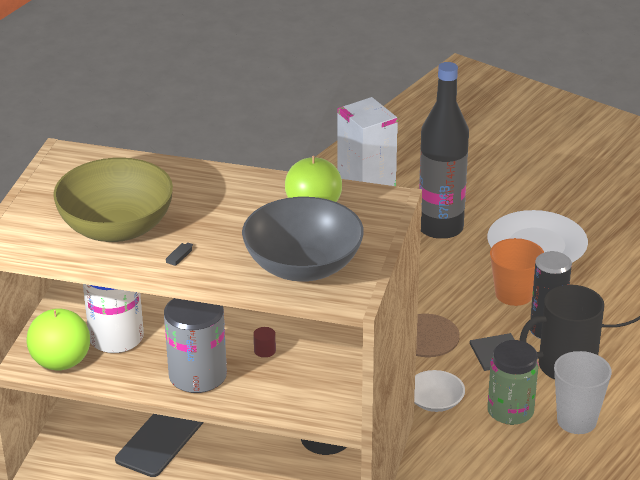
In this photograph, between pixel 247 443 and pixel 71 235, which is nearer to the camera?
pixel 71 235

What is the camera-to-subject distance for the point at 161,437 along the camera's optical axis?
225.2cm

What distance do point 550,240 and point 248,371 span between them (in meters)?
0.754

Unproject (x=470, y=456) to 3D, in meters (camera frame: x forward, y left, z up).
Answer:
(2.249, -0.208, -0.299)

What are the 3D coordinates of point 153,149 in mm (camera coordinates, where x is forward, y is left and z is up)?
(4605, 471, 256)

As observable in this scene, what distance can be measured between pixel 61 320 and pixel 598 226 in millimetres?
1019

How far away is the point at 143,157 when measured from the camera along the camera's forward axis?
2.143 m

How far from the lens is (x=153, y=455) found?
222.3 cm

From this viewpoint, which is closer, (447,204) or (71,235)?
(71,235)

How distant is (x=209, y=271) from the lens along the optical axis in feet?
6.365

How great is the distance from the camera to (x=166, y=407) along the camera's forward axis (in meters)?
2.030

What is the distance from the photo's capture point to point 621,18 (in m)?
5.219

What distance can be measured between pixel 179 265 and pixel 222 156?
2.639 meters

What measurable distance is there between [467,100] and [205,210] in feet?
3.557

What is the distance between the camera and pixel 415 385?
7.706 feet

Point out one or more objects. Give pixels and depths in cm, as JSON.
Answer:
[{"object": "cylinder", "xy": [264, 342], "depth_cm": 209.2}]

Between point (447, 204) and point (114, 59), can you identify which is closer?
point (447, 204)

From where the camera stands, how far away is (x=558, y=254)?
2402 millimetres
